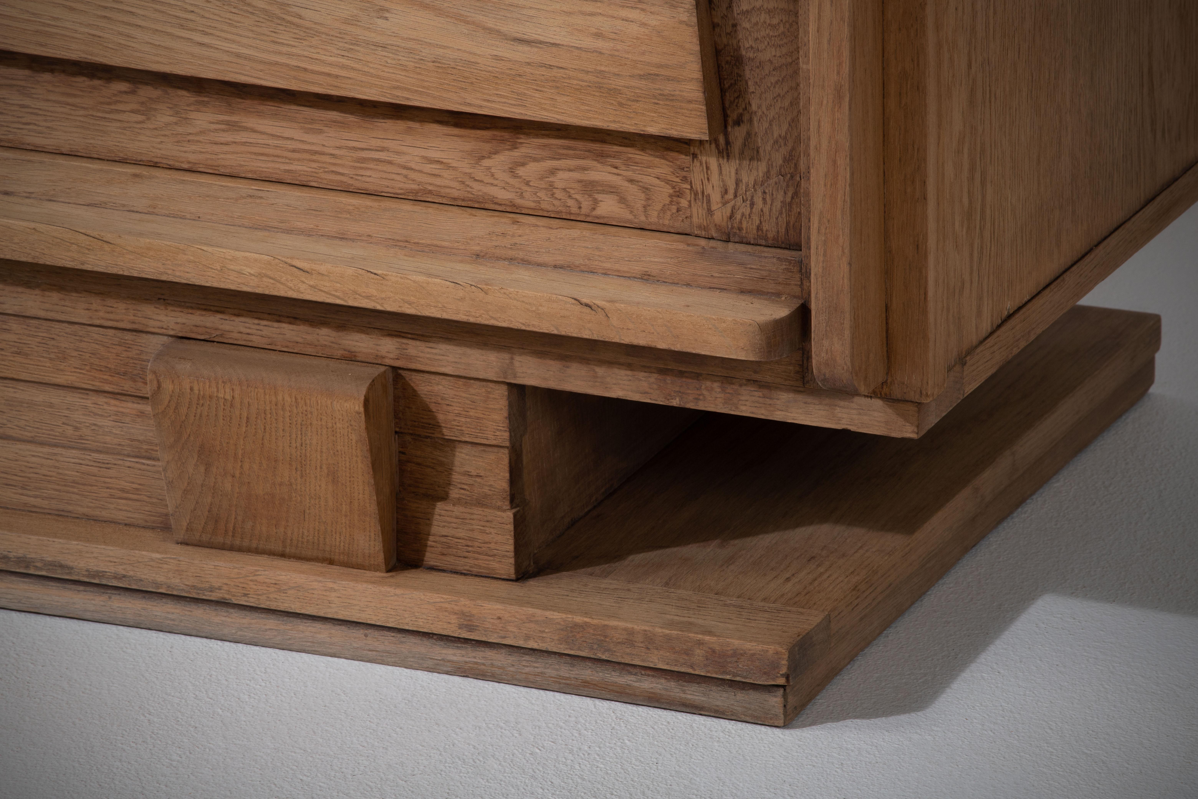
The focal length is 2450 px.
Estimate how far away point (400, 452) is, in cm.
114.8
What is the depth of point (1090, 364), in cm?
138.3
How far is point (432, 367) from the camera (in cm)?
112.4
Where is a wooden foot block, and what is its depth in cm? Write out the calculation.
Pixel: (277, 453)
Edge pixels: (150, 381), (394, 518)
Apparent size = √((394 - 150)² + (518 - 381)²) = 280 px
Real size ≈ 13.0 cm
Depth = focal length · real size / apparent size = 2450 · 13.0 / 280 = 113.8 cm
